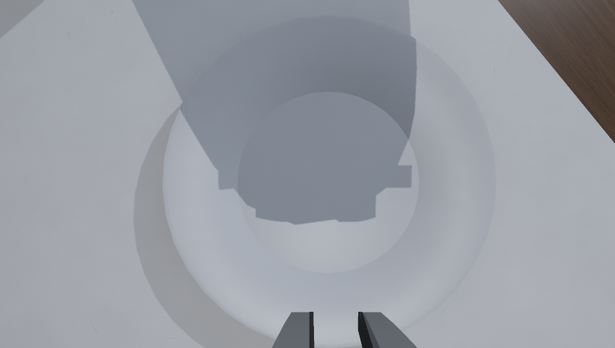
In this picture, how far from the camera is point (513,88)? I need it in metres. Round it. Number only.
0.26
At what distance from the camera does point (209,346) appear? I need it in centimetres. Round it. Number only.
27
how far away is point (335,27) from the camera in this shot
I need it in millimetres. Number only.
249
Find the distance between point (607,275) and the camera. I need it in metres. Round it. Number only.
0.27
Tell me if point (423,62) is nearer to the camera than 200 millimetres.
no
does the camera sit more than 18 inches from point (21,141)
no
